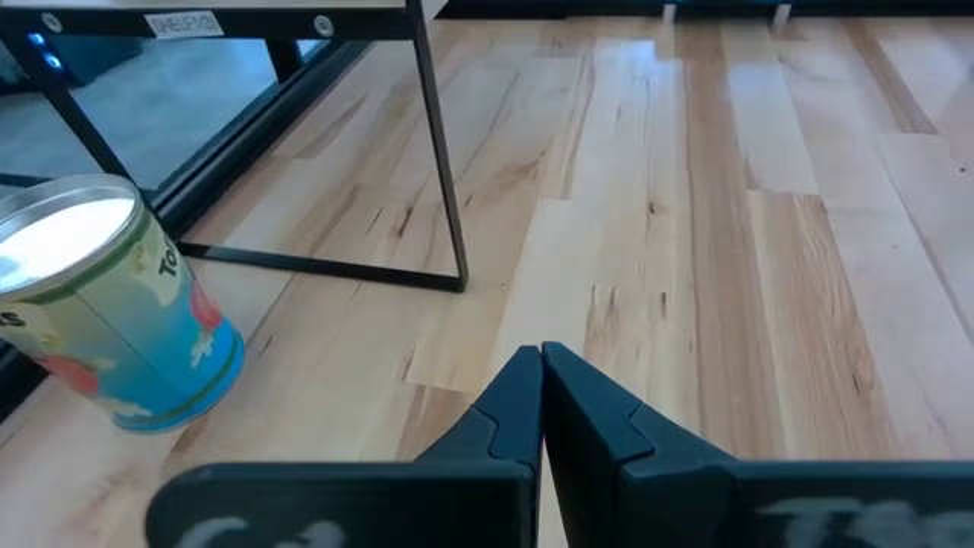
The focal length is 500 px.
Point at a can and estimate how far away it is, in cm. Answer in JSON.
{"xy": [110, 317], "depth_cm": 18.1}
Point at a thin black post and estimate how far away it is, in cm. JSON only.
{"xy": [448, 189], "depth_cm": 23.0}
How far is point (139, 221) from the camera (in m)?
0.186
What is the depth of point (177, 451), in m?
0.221
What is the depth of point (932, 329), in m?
0.234
